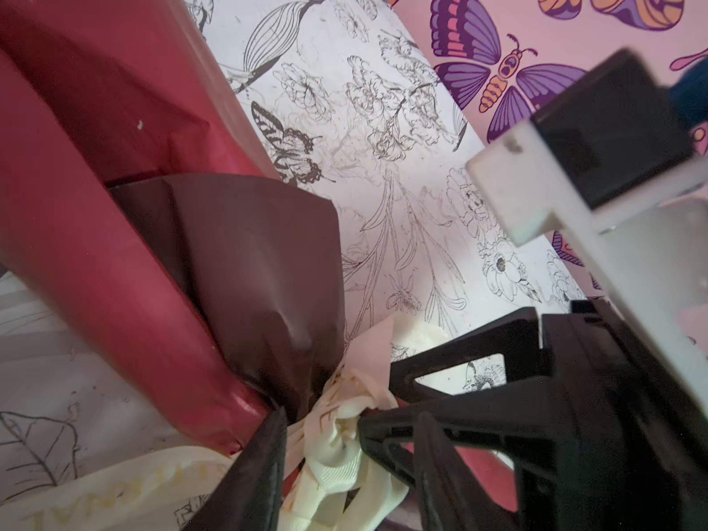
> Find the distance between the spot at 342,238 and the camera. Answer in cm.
About 24.6 centimetres.
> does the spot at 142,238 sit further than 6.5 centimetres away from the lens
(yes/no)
Yes.
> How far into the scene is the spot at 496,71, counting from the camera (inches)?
About 19.0 inches.
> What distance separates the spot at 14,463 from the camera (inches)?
About 4.5 inches.
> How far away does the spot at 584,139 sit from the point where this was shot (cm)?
About 7.8 centimetres.
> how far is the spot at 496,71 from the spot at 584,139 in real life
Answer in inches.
About 20.1 inches.
